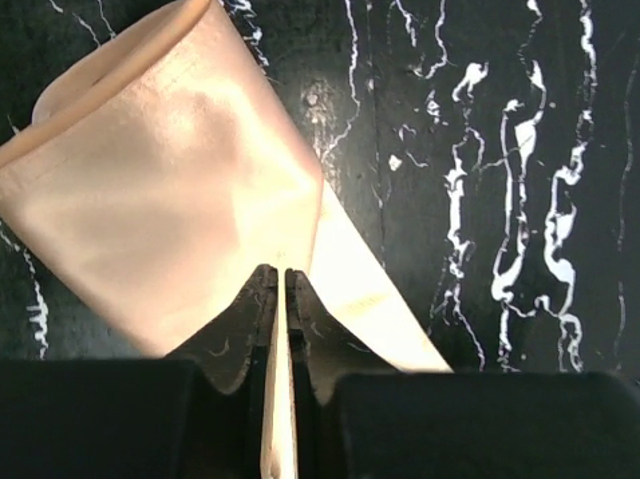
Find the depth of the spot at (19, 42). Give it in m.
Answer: Looks like 0.148 m.
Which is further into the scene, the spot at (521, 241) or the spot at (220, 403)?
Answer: That's the spot at (521, 241).
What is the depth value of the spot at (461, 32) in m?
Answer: Roughly 0.226 m from the viewpoint.
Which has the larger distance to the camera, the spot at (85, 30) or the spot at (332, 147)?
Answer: I'd go with the spot at (332, 147).
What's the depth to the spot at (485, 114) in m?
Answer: Estimated at 0.245 m.
